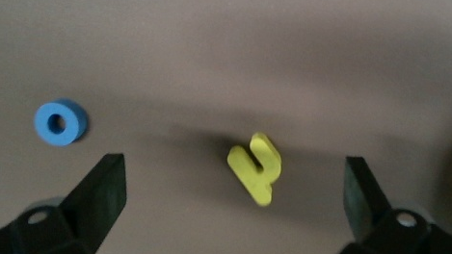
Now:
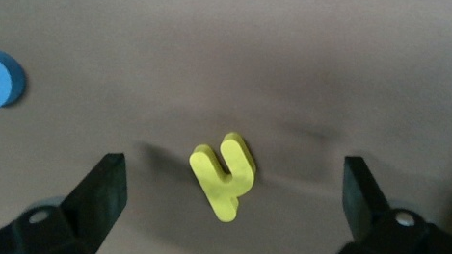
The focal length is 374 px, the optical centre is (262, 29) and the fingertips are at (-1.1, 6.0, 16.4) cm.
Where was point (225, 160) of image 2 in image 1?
[255, 156]
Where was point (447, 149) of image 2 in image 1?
[433, 118]
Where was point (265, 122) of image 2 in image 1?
[285, 115]
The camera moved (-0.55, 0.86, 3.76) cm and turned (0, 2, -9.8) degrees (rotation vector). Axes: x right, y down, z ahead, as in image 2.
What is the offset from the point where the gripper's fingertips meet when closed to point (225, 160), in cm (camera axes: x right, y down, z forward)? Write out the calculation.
In image 1: (255, 156)
Lens distortion: small
Without the rotation = (255, 156) rotated by (0, -2, 9.8) degrees = (220, 152)
Disparity in y = 152 − 160 = -8 px, too small to triangulate
Depth by eye ≈ 15.6 cm
Right of the camera = (x − centre x) × depth / focal length = (225 − 262) × 15.6 / 374 = -1.5 cm
Down from the camera = (y − centre y) × depth / focal length = (160 − 29) × 15.6 / 374 = 5.5 cm
Offset = (right, down, depth) − fingertips = (-1.5, 5.5, 15.6) − (-1.1, 6.0, 16.4) = (-0.4, -0.5, -0.8) cm
Would closing now pinch that exact spot? yes
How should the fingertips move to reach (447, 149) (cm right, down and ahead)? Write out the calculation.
In image 1: (433, 118)
Lens distortion: small
Without the rotation = (433, 118) rotated by (0, -2, 9.8) degrees = (400, 143)
Disparity in x = 400 − 447 = -47 px
Pixels from centre = 400 − 262 = 138 px
Depth = (focal length × move right − pixels from centre × move ahead) / disparity = (374 × (-0.55) − 138 × 3.76) / (-47) = (-205.7 − 518.88) / (-47) = -724.58 / (-47) = 15.4 cm
Right of the camera = (x − centre x) × depth / focal length = (447 − 262) × 15.4 / 374 = 7.6 cm
Down from the camera = (y − centre y) × depth / focal length = (149 − 29) × 15.4 / 374 = 4.9 cm
Offset = (right, down, depth) − fingertips = (7.6, 4.9, 15.4) − (-1.1, 6.0, 16.4) = (8.7, -1.1, -1.0) cm
Would closing now pinch that exact spot? no
